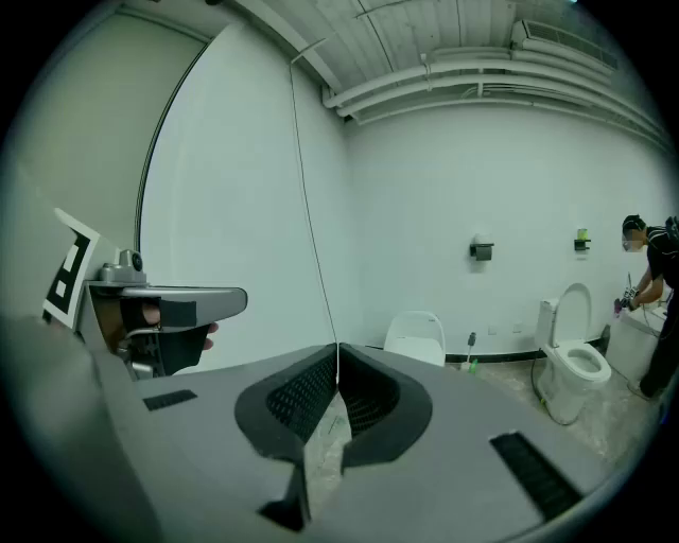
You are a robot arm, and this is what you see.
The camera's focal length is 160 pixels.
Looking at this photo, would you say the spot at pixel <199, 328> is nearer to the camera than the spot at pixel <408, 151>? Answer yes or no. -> Yes
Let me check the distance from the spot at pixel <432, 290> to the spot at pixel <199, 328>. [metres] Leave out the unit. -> 1.55
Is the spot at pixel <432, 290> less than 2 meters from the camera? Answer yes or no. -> Yes
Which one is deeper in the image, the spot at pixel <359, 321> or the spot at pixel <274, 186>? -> spot at pixel <359, 321>
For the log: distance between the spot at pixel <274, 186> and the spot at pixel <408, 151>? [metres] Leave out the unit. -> 1.32
